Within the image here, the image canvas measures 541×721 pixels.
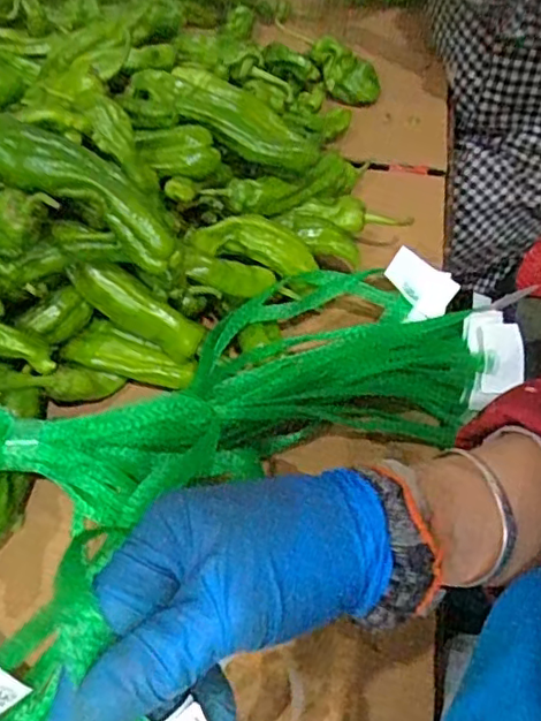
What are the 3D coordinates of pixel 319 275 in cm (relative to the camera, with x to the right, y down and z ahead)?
(4.1, -7.2, 56.6)

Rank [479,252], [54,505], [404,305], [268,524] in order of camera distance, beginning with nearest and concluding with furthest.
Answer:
[268,524] < [54,505] < [404,305] < [479,252]

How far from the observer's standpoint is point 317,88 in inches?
31.04

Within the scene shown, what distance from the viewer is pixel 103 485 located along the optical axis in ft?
1.412

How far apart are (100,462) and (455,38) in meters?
0.675

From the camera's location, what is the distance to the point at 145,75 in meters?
0.586

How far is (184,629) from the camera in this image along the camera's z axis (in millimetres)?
218

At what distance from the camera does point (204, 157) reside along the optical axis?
541mm

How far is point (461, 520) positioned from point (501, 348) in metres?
0.307

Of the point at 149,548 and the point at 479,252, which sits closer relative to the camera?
the point at 149,548

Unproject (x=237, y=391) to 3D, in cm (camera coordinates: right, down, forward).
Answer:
(-2.4, 2.2, 48.9)

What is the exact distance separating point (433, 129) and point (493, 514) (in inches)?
23.84

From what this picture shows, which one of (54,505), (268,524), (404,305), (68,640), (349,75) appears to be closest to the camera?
(68,640)

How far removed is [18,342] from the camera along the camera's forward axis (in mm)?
482

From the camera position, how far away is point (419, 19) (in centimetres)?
88.0

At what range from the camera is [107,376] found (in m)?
0.536

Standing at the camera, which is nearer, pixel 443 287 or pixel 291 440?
pixel 291 440

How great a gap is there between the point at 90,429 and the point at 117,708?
10.06 inches

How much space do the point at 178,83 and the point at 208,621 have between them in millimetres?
486

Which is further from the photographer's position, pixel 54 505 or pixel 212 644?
pixel 54 505

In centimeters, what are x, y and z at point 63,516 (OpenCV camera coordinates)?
(-14.4, 10.8, 47.1)

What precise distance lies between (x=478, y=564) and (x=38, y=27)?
2.676ft

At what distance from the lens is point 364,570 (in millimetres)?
243
